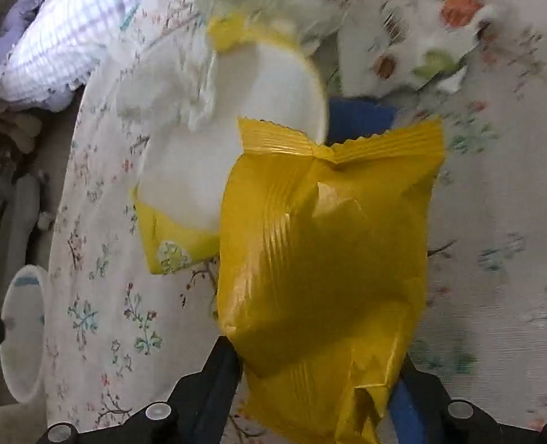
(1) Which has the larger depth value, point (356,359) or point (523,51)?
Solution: Point (523,51)
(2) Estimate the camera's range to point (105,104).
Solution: 35.7 cm
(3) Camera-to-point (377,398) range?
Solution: 8.3 cm
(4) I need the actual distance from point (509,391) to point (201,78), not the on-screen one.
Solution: 16.8 cm
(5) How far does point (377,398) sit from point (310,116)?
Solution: 9.7 cm
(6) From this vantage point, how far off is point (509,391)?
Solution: 10.0 cm
